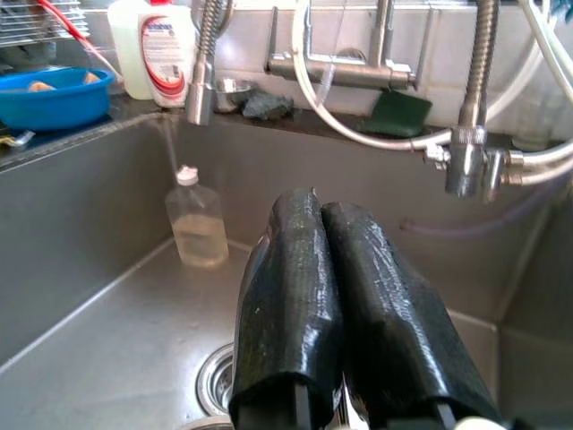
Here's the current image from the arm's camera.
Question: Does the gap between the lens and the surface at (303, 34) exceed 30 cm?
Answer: yes

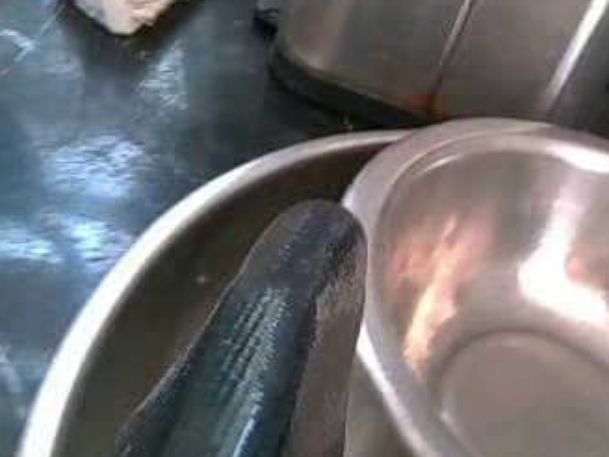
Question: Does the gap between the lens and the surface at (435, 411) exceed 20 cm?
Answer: no

